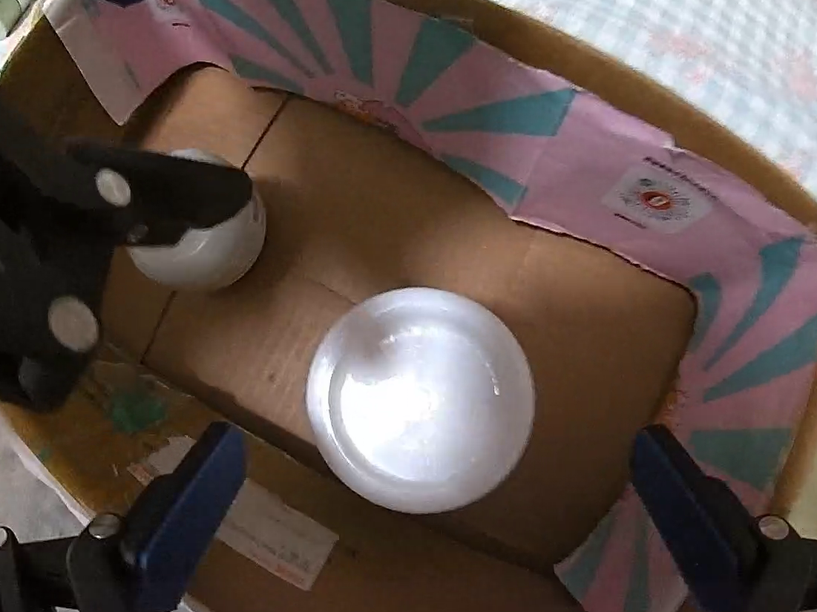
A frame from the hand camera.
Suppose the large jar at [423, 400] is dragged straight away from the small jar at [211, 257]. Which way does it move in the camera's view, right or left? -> Right
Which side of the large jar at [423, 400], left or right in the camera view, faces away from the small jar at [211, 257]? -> Right
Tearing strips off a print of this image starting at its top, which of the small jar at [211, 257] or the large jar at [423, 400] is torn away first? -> The small jar
